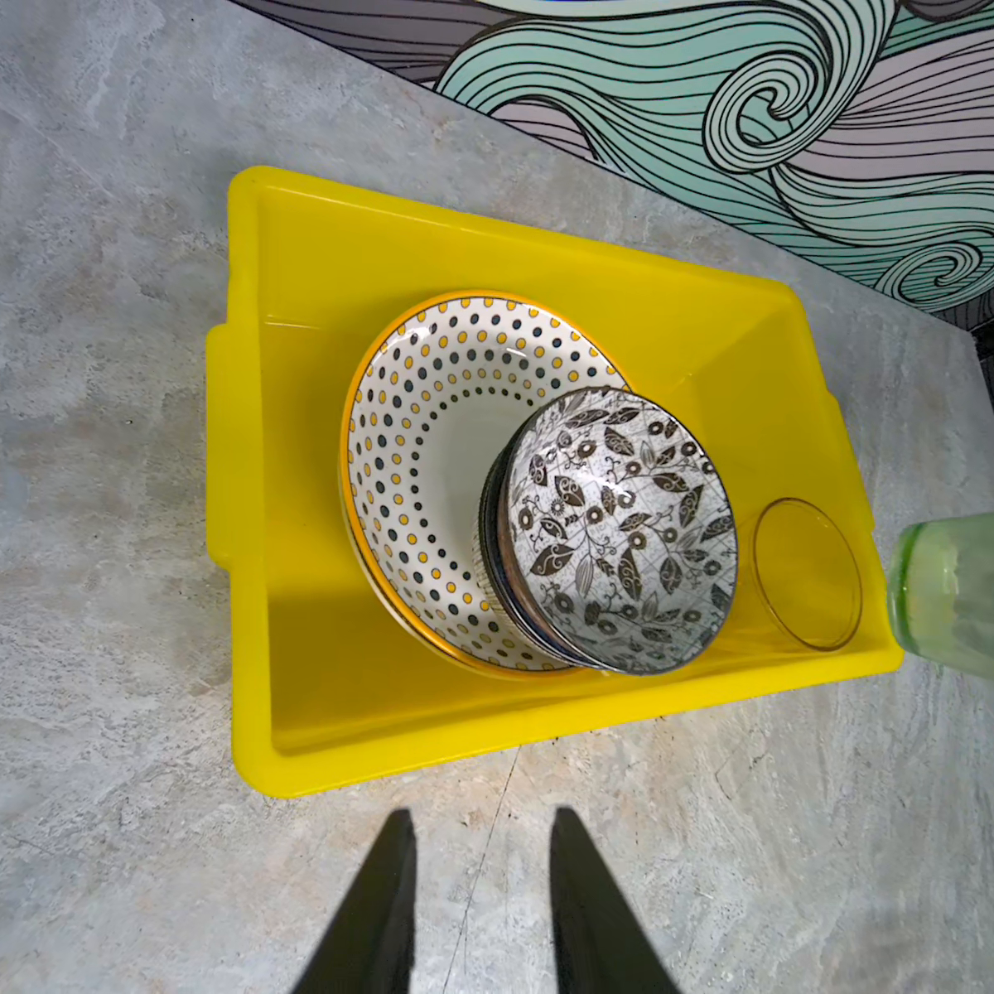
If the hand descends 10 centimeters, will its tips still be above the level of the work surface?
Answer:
yes
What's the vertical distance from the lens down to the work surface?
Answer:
about 31.0 centimeters
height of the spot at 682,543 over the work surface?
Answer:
about 10.4 centimeters
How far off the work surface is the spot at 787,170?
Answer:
about 4.4 centimeters
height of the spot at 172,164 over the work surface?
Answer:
about 0.0 centimeters
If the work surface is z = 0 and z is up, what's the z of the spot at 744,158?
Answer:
about 3.7 centimeters
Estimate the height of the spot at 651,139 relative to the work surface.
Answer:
about 1.8 centimeters
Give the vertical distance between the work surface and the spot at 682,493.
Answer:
about 11.2 centimeters
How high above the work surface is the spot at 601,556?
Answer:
about 7.9 centimeters
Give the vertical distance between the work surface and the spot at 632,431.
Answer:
about 11.4 centimeters
